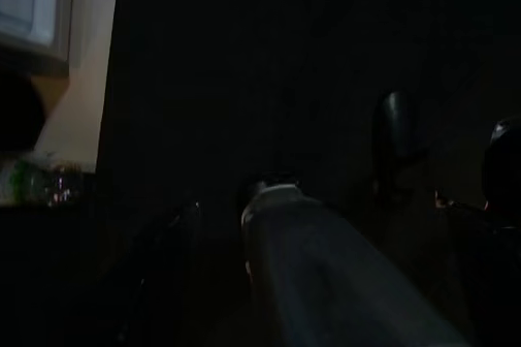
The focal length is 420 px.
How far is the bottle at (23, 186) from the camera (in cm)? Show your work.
True span ≈ 6.0 cm
Edge pixels: (23, 204), (24, 159)
Span in the image = √((24 − 23)² + (204 − 159)²) = 45 px
Depth = focal length × true span ÷ span in the image = 420 × 6.0 ÷ 45 = 56.0 cm
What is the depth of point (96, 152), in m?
0.581
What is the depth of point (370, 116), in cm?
64.4
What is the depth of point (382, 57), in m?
0.627
